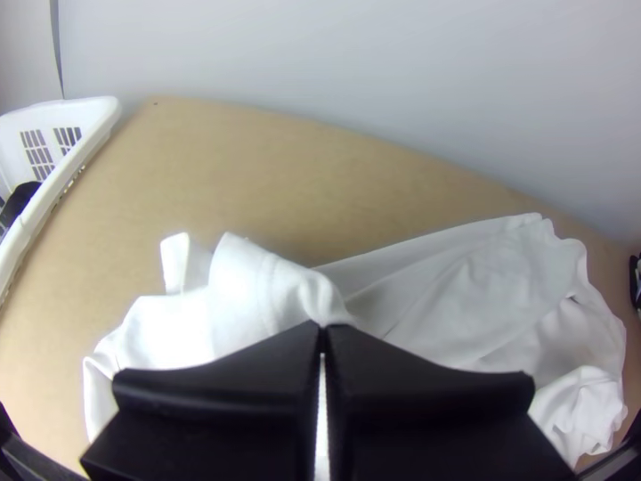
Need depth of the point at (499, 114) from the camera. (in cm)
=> 44.7 cm.
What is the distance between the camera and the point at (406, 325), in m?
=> 0.234 m.
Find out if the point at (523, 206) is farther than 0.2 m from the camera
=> Yes.
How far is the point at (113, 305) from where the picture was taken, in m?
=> 0.199 m.
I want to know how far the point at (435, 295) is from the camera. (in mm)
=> 255 mm.
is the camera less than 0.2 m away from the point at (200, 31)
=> No.
